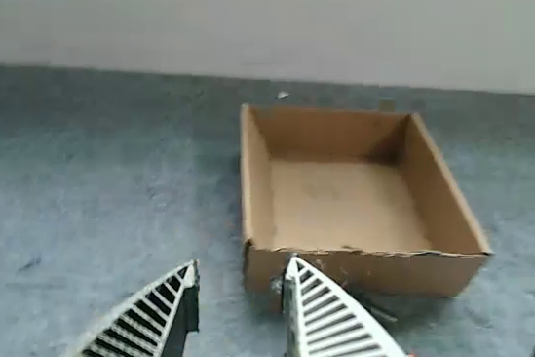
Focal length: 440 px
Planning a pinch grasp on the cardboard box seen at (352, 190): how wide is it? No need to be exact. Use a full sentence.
Width-wise, the cardboard box seen at (352, 190) comes in at 15 centimeters.
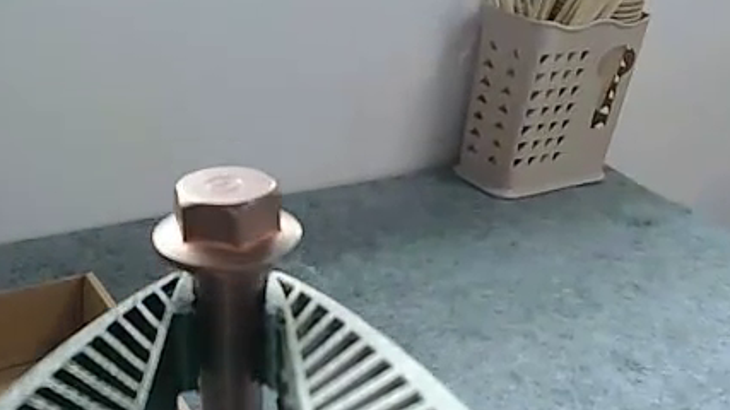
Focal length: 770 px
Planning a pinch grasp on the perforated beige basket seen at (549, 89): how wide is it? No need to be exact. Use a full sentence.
Width-wise, the perforated beige basket seen at (549, 89) comes in at 14 centimeters.
